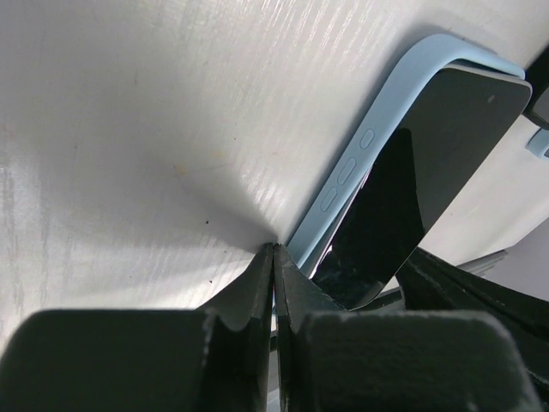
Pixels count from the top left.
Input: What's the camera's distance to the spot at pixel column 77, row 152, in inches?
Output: 3.0
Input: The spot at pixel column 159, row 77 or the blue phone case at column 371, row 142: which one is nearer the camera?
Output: spot at pixel column 159, row 77
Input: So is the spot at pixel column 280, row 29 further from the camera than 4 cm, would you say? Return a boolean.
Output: True
